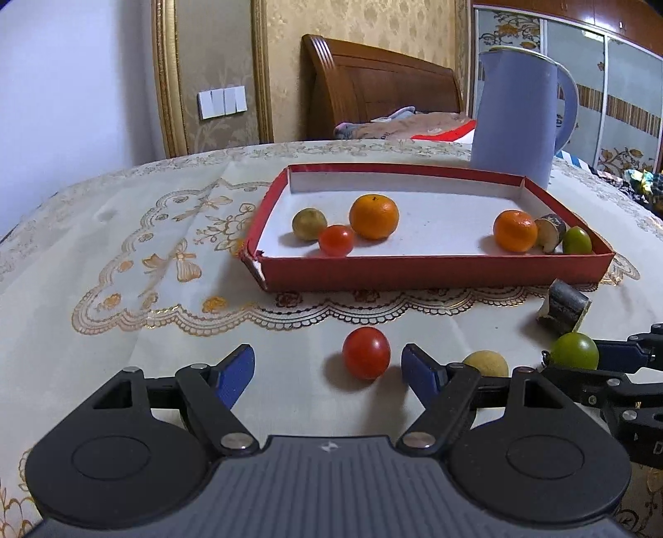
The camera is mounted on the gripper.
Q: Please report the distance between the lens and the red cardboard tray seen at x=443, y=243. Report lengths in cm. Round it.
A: It's roughly 26 cm from the lens.
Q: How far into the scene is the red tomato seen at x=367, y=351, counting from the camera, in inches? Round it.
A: About 6 in.
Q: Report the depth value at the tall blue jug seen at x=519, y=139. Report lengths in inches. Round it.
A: Approximately 15 in.
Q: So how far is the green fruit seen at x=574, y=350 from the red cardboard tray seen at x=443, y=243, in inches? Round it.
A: Somewhere around 6 in.
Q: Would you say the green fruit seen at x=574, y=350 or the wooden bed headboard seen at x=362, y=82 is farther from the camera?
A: The wooden bed headboard sits farther back.
